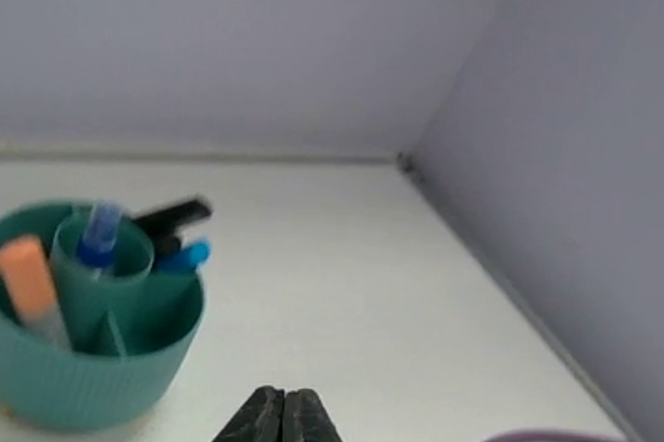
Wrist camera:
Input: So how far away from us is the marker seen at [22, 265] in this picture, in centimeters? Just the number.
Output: 39.5
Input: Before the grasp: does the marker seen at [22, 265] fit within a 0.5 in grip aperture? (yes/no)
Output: No.
